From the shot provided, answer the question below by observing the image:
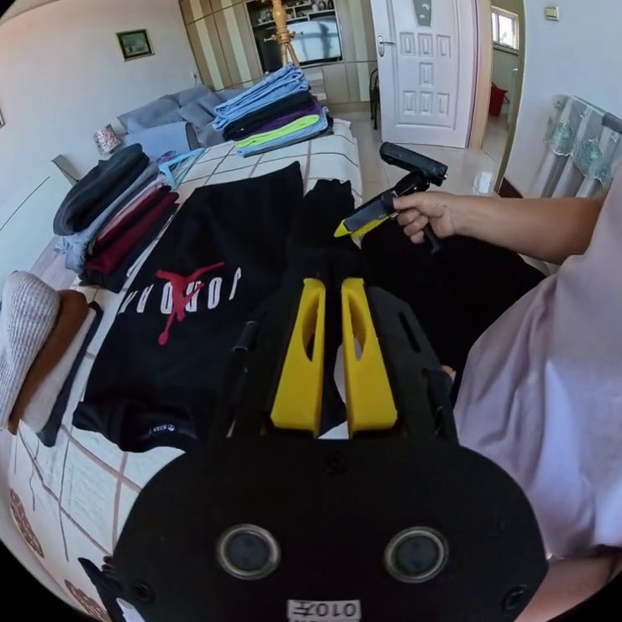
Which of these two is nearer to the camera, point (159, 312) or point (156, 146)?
point (159, 312)

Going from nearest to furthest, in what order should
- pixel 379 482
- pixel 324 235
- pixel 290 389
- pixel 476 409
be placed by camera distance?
1. pixel 379 482
2. pixel 290 389
3. pixel 476 409
4. pixel 324 235

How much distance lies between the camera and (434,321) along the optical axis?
0.408 meters

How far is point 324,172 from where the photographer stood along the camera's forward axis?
0.702 metres

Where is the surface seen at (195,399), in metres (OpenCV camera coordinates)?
(-0.185, 0.145, 0.344)

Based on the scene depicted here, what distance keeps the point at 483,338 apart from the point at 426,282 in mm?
170

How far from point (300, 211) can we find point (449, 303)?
41.3cm

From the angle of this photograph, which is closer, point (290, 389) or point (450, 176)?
point (290, 389)

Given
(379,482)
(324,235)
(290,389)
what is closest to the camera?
(379,482)

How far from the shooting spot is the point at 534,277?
373mm

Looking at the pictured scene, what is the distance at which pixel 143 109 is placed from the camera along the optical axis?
1.836 metres

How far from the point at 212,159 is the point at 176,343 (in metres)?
1.105

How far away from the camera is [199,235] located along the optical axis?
58.7 centimetres

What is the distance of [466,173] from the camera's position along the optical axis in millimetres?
1810

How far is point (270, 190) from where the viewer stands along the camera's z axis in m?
0.650

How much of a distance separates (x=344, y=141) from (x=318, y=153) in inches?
7.44

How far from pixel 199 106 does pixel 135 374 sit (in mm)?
4114

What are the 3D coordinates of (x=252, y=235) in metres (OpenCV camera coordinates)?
(-0.145, -0.181, 0.548)

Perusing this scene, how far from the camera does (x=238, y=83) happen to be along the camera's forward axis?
295.5 centimetres

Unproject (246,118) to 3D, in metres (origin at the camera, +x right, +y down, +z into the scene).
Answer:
(-0.296, -0.819, 0.787)

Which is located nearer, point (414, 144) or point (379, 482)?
point (379, 482)

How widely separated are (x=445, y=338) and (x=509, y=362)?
0.506 ft

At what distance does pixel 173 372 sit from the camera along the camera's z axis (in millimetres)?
373
